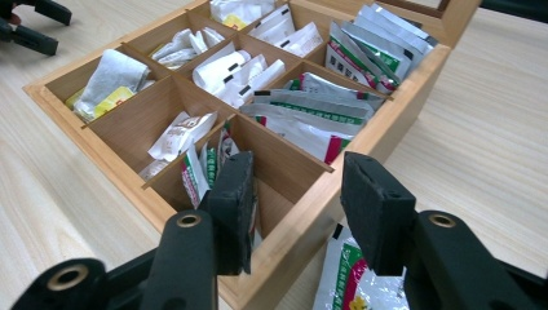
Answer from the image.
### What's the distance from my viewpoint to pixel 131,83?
About 0.217 meters

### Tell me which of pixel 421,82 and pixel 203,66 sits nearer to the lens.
Pixel 421,82

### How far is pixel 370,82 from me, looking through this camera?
About 0.189 meters

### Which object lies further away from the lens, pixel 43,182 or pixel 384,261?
Pixel 43,182

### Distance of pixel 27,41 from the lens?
About 0.343 meters

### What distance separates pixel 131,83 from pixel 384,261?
About 0.217 meters

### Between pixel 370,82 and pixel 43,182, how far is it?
About 0.284 meters

